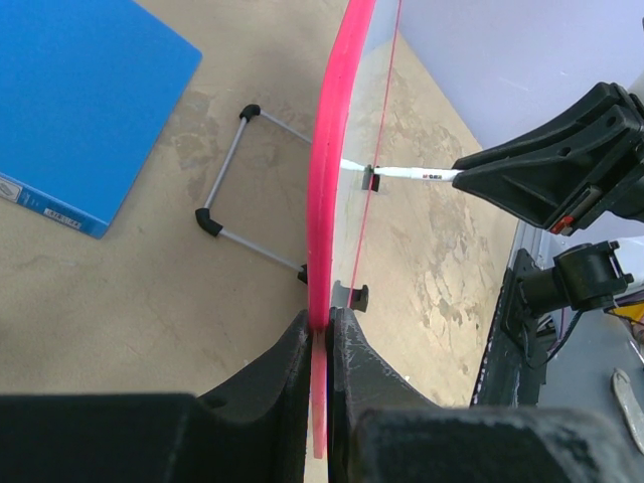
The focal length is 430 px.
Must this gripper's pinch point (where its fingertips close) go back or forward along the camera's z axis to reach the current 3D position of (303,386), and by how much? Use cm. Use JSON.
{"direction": "back", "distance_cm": 3.5}

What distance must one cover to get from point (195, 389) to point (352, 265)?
191 mm

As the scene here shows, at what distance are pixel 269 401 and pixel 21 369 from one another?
0.233m

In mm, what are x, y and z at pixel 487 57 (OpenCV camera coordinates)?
(296, -328, 751)

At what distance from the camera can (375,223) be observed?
1.644 feet

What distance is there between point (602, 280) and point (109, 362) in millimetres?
564

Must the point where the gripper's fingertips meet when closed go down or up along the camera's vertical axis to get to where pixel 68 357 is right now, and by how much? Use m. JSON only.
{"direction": "down", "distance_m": 0.042}

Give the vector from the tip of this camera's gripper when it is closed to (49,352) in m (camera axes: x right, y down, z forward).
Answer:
(-0.158, 0.037, 0.108)

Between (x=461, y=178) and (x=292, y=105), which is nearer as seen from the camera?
(x=461, y=178)

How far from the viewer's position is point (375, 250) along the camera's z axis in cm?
48.2

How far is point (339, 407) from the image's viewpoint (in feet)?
0.254

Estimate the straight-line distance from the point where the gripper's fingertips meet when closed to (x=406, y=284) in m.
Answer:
0.358

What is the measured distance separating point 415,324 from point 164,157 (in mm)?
305

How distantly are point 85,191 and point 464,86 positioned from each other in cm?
71.3

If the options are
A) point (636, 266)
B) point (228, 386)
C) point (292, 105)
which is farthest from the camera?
point (636, 266)

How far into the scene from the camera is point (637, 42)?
63.2 cm

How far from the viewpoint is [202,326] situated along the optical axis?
320 mm

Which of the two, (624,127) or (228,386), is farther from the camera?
(624,127)

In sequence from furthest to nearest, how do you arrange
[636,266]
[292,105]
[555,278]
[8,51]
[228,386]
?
1. [555,278]
2. [636,266]
3. [292,105]
4. [8,51]
5. [228,386]

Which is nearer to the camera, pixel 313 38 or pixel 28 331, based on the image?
pixel 28 331

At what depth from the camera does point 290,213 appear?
1.370ft

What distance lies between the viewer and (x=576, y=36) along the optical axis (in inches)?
26.29

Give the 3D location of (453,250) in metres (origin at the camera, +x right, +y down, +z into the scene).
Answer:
(0.183, 0.012, 0.590)

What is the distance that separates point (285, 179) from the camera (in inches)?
16.97

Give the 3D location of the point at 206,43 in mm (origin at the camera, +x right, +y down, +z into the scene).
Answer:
(-112, -194, 433)

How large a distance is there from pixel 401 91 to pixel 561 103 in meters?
0.304

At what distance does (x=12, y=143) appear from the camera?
10.64 inches
